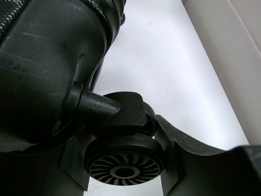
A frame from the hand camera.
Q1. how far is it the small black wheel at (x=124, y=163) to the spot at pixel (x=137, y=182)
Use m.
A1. Roughly 0.030m.

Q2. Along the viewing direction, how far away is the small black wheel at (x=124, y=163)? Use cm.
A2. Roughly 10.2cm.

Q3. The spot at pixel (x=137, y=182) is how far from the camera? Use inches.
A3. Roughly 4.8in.

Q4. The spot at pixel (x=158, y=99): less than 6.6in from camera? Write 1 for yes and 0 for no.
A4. 0

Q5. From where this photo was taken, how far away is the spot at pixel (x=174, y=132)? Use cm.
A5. Roughly 9.8cm.

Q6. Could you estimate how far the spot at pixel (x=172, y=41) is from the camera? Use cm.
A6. Roughly 55.2cm.

